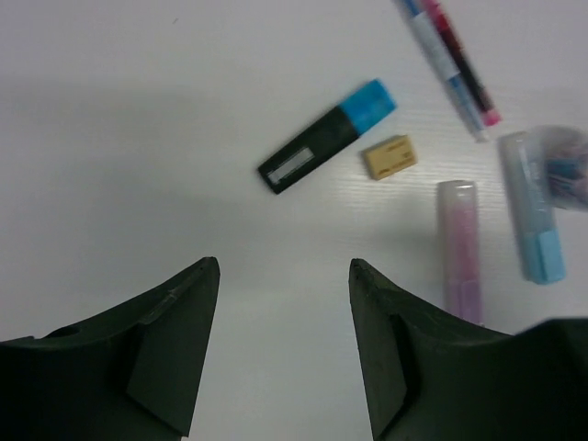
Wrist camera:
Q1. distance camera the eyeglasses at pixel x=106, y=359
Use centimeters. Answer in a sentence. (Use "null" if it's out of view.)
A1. null

